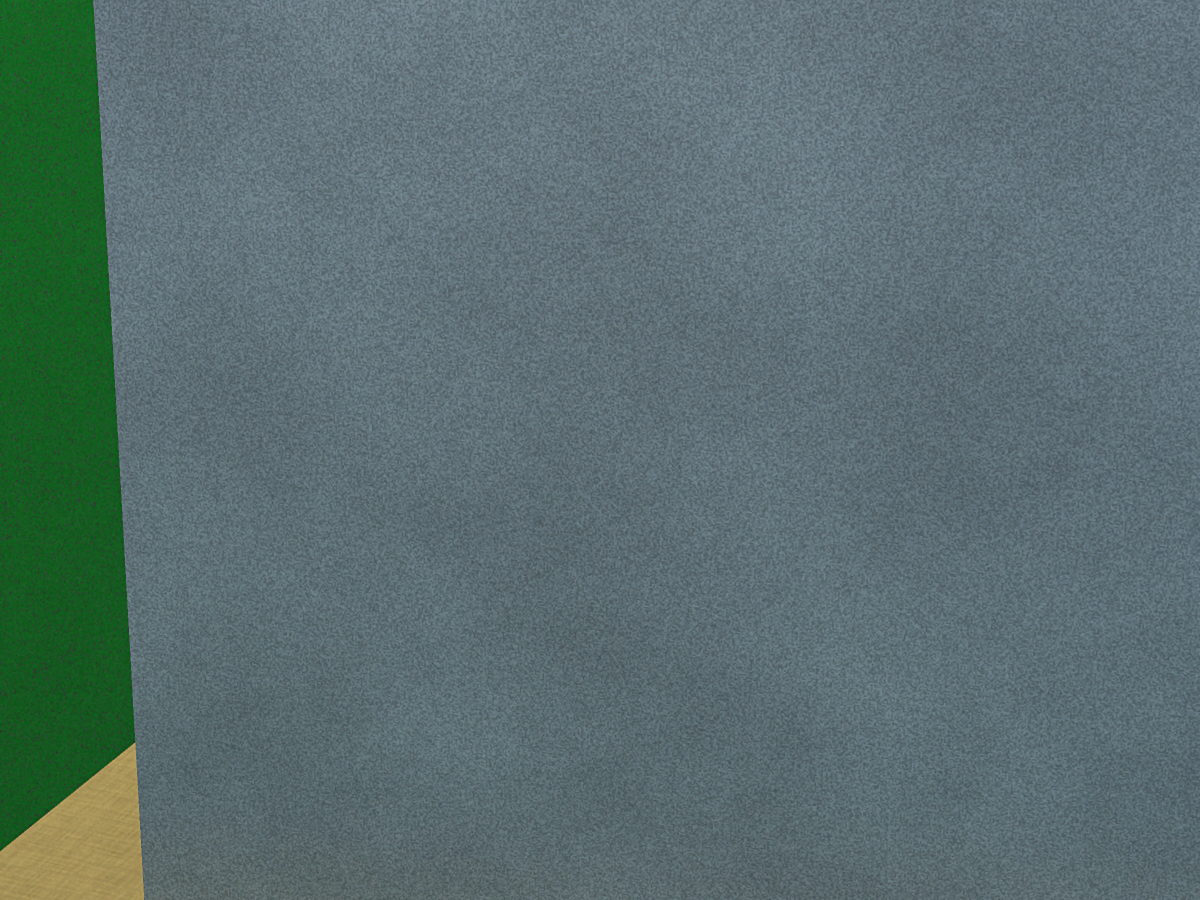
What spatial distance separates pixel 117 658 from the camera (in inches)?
65.91

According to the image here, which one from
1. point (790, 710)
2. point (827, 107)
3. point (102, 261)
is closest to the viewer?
point (827, 107)

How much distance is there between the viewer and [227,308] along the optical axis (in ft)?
2.109

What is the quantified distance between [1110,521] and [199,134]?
18.5cm

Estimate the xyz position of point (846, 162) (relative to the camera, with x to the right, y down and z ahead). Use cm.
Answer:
(4.4, -5.1, 59.7)

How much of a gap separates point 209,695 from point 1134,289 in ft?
0.686

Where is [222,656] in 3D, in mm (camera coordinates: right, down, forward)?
(-76, 42, 672)

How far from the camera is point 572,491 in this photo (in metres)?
0.636

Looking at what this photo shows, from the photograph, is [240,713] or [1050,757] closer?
[1050,757]

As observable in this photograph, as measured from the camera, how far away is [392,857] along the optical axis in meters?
0.678

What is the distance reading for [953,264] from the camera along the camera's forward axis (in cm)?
59.8

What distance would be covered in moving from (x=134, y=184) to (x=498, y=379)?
8.0 centimetres

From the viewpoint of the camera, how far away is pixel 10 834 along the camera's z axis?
160.4 centimetres

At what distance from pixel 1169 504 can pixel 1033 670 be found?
4.3 centimetres

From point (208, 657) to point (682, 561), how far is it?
104 millimetres

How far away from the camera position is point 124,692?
1.686 meters

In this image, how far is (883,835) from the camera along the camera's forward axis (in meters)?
0.644

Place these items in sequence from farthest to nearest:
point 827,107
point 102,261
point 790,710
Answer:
point 102,261 → point 790,710 → point 827,107

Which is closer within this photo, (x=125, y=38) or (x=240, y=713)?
(x=125, y=38)

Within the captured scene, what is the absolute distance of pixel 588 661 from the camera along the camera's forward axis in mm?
648

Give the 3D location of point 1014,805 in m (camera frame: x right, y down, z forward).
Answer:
(0.079, 0.068, 0.634)

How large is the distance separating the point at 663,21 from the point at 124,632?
112.1cm

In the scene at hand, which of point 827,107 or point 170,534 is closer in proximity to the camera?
point 827,107
